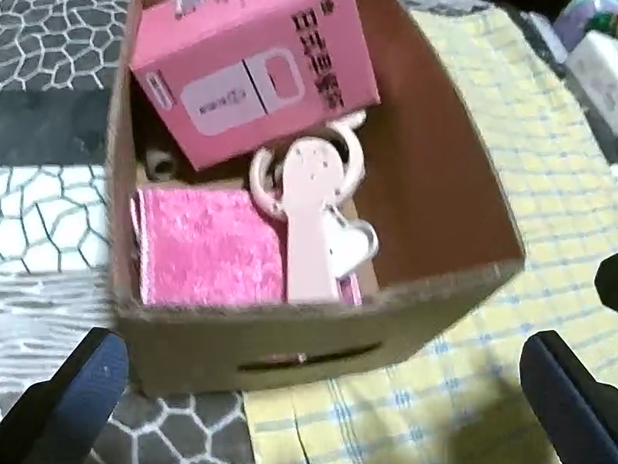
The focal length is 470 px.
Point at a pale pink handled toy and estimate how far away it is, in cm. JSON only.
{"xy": [315, 202], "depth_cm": 31.5}
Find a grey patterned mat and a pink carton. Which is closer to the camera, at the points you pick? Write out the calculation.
Grey patterned mat: at (4, 86), depth ≈ 36.2 cm
Pink carton: at (251, 57), depth ≈ 28.8 cm
Compare the depths: 28.8 < 36.2
Answer: pink carton
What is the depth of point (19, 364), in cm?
24.6
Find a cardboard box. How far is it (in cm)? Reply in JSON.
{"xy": [450, 132], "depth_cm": 28.3}
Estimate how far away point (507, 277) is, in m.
0.208
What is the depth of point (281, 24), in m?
0.277
